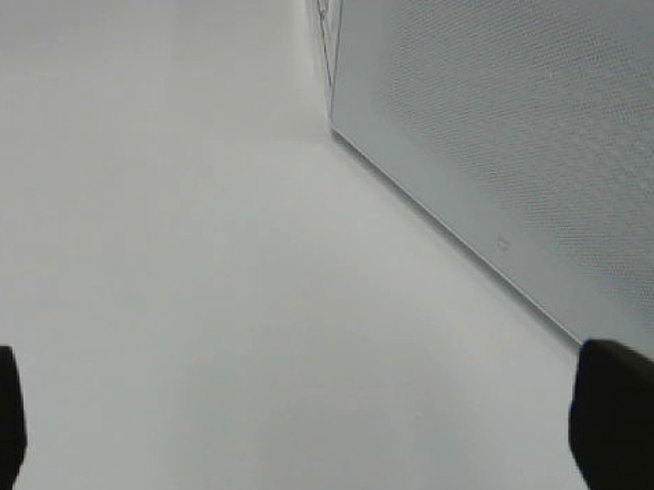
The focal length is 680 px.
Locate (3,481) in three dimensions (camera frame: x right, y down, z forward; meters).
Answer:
(-0.053, 0.038, 0.112)

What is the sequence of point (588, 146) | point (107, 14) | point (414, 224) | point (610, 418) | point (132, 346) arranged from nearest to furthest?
point (610, 418) → point (588, 146) → point (132, 346) → point (414, 224) → point (107, 14)

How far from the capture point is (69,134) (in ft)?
1.568

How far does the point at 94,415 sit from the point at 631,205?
26.8cm

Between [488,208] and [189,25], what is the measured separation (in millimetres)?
330

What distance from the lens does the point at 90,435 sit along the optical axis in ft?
1.093

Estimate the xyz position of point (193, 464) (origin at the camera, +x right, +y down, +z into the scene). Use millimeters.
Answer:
(-63, 104, 328)

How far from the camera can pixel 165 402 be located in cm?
34.8

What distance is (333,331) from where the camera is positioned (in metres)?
0.380

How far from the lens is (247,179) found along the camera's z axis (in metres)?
0.456

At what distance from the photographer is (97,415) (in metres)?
0.340

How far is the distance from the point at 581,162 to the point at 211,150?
25.6cm

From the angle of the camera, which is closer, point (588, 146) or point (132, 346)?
point (588, 146)

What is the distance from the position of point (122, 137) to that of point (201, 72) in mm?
93

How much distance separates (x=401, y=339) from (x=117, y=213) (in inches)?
7.70

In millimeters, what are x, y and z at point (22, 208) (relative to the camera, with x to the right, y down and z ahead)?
(-194, -23, 431)

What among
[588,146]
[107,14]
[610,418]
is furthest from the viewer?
[107,14]

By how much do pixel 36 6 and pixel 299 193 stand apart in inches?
12.67

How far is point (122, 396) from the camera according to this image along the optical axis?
0.349 m

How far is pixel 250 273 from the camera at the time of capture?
1.325ft

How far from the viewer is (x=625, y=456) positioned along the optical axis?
0.357 ft

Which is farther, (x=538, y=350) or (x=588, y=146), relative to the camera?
(x=538, y=350)

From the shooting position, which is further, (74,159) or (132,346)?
(74,159)
